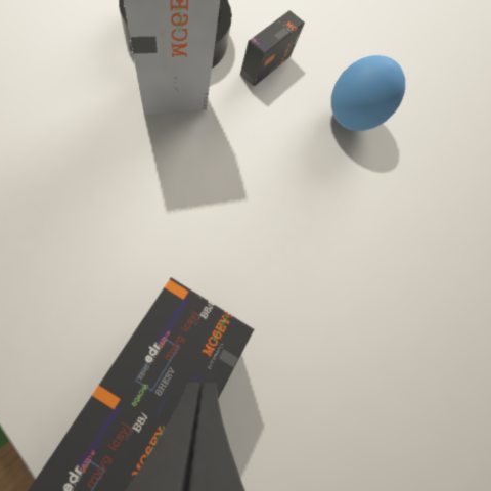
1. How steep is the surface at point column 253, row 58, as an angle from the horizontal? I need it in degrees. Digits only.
90
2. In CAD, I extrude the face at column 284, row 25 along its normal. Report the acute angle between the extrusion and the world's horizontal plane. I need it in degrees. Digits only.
90
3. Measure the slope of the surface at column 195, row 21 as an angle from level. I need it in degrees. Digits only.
90
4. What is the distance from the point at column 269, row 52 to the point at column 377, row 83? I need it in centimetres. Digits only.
9.1
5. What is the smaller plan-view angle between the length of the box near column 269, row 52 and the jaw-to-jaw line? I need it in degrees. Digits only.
49
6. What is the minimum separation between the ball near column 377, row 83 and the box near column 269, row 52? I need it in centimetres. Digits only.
5.6
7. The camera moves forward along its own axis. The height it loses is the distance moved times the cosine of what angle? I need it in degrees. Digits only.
21
